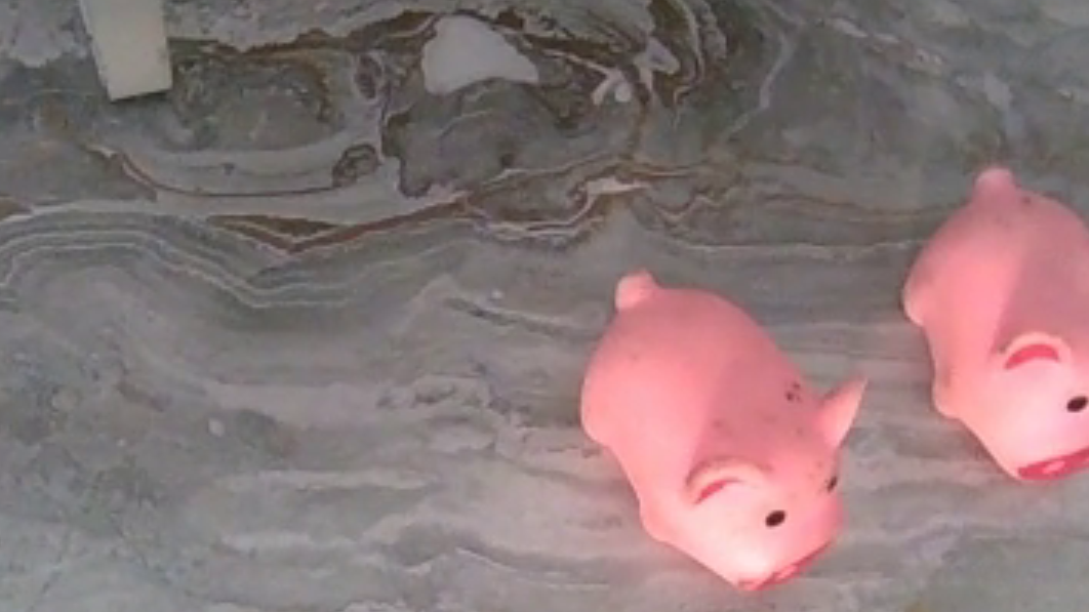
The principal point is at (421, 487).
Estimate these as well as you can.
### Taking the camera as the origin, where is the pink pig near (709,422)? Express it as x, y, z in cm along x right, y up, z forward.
(4.1, 0.9, 17.4)

